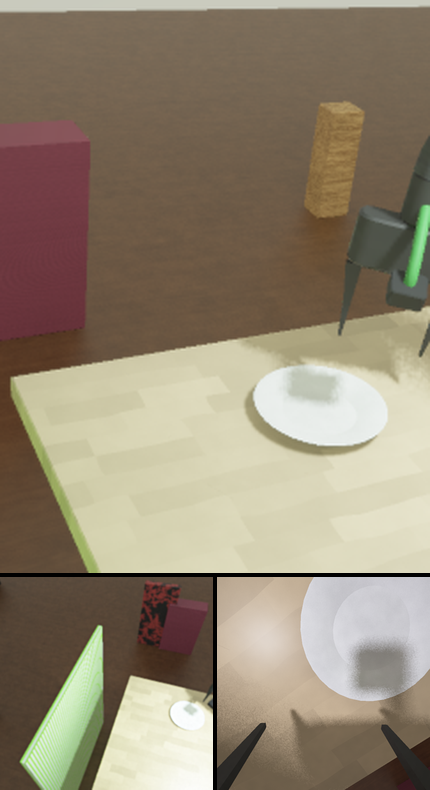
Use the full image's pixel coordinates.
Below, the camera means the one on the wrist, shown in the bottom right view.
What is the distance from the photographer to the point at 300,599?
14.4 centimetres

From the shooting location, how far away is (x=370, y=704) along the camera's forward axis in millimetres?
182

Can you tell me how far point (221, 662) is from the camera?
15.1cm

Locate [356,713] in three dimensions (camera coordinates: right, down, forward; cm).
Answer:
(4.5, 4.1, 18.3)

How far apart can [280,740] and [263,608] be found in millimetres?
163

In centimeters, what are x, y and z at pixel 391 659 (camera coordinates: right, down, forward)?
(8.5, -3.0, 16.6)

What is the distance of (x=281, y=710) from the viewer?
0.562 ft

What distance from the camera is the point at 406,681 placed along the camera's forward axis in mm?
164

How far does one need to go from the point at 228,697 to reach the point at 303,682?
3.68 inches

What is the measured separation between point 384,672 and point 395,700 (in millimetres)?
48

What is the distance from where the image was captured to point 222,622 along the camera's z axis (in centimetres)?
14.2

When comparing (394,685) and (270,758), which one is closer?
(394,685)

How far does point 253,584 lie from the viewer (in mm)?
137

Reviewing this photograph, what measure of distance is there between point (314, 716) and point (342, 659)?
83 millimetres

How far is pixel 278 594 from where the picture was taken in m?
0.141
